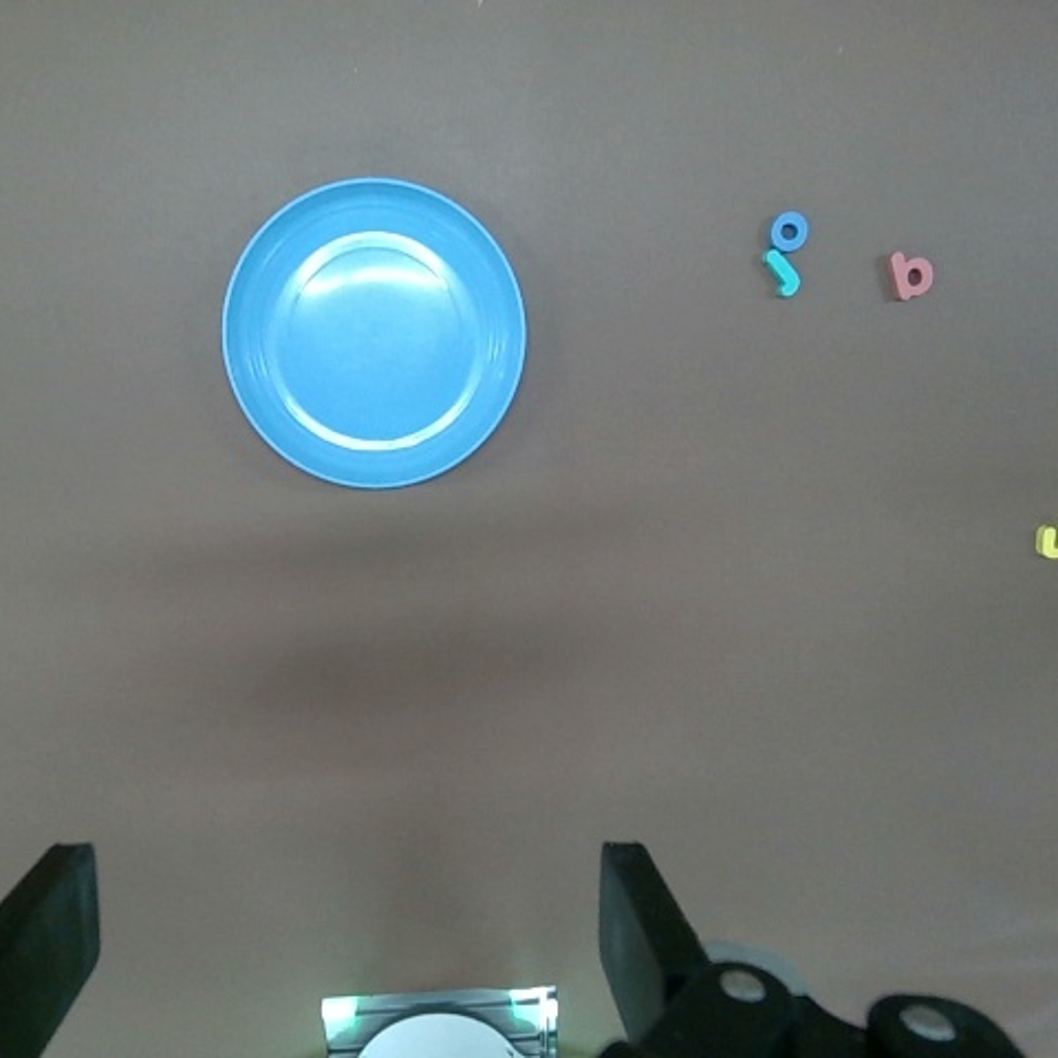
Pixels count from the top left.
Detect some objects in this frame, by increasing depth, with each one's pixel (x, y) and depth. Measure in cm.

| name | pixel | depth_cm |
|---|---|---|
| blue plate | [375, 331] | 57.2 |
| pink letter b | [911, 276] | 57.5 |

